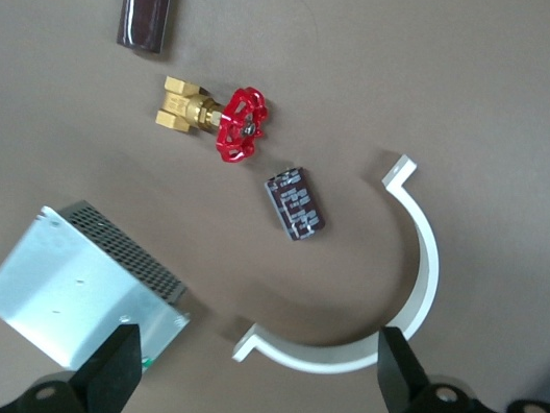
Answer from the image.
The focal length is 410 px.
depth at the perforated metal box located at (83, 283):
0.30 m
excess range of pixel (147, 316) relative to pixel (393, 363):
0.17 m
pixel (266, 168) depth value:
0.30 m
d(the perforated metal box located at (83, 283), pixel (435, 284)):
0.25 m
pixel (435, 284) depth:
0.29 m
